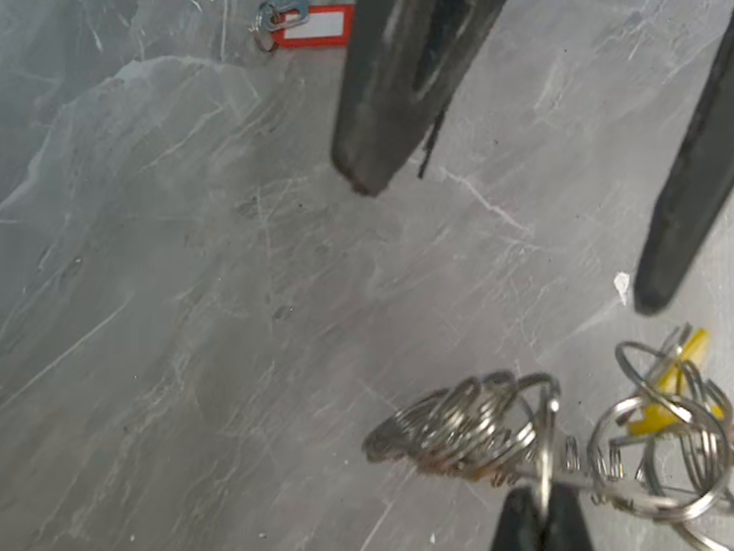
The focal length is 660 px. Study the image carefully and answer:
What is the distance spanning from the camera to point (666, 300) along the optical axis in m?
0.076

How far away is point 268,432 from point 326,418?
0.024m

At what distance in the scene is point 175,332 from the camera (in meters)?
0.338

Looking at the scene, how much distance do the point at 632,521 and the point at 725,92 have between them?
25.6 cm

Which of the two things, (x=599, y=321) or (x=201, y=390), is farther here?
(x=201, y=390)

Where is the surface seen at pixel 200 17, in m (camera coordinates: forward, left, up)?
(0.362, 0.083, 0.127)

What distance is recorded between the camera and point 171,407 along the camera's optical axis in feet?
1.093

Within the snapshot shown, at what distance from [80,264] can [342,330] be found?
125mm

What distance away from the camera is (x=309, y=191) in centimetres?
33.5

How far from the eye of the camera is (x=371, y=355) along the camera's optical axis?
0.317 m

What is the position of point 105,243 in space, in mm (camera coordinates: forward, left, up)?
(352, 115, 18)

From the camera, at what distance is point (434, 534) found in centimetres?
30.0

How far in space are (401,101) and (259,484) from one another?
0.836 ft

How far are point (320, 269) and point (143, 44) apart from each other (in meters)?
0.146

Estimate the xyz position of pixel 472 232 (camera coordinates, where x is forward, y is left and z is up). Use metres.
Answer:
(0.314, -0.050, 0.019)

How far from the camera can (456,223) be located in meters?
0.316

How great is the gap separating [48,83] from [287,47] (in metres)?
0.117

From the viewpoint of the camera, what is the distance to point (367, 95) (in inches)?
3.30

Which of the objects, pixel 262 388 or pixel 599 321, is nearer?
pixel 599 321

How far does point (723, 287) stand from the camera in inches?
11.18
